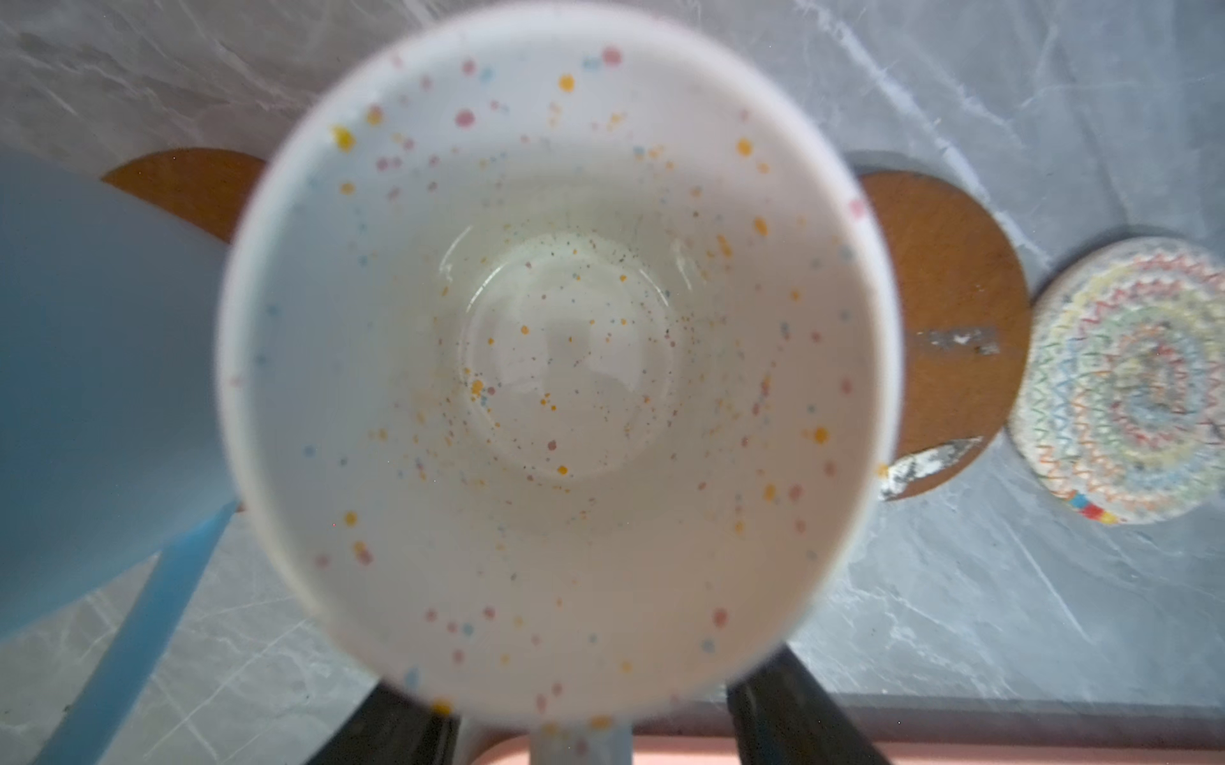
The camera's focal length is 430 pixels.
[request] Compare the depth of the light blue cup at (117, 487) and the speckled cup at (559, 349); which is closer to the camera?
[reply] the light blue cup
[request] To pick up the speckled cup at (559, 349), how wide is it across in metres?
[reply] about 0.088 m
